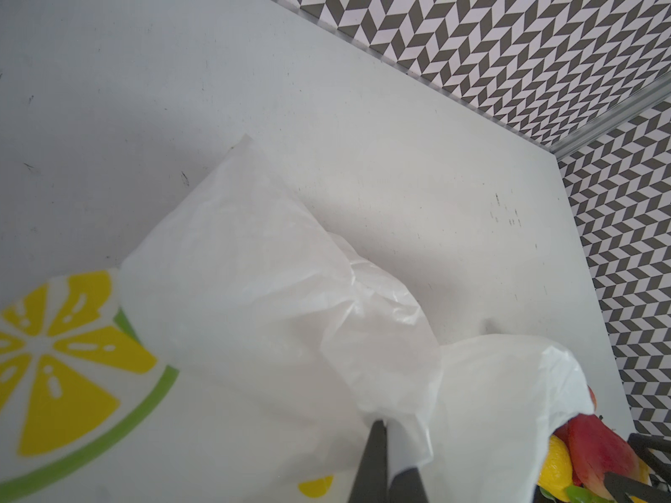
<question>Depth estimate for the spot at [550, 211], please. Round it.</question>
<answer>About 23 in</answer>
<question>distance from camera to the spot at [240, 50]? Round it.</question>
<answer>About 12 in</answer>
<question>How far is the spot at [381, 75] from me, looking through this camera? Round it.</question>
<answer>About 16 in</answer>
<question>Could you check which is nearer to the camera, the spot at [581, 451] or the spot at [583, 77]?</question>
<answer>The spot at [581, 451]</answer>
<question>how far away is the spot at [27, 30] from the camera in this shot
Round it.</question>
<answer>About 8 in</answer>
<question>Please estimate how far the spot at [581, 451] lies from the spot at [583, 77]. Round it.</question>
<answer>About 24 in</answer>
